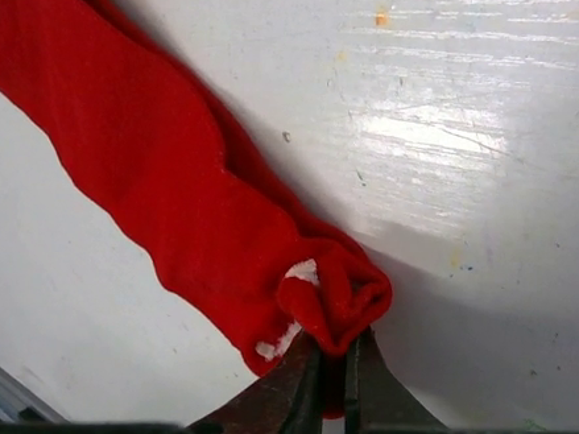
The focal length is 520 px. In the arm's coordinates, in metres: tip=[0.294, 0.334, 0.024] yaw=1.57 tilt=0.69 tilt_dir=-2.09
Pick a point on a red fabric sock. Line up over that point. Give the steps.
Red fabric sock: pixel (149, 144)
Going straight down, the gripper lands at: (362, 314)
Error right in the image ≈ -0.076 m
Error up in the image ≈ 0.042 m
Image right, in the arm's axes = (cos(yaw), sin(yaw)) = (cos(1.57), sin(1.57)) = (0.001, 1.000)
Image up, in the arm's axes = (-sin(yaw), cos(yaw)) = (-1.000, 0.001)
Move = error right × image right + error up × image up = -0.076 × (0.001, 1.000) + 0.042 × (-1.000, 0.001) = (-0.042, -0.076) m
New position = tip + move = (0.294, 0.334) + (-0.042, -0.076) = (0.252, 0.258) m
Length of the move = √((-0.042)² + (-0.076)²) = 0.087 m
Already lined up (within 0.02 m)? 0.087 ≥ 0.02, so no
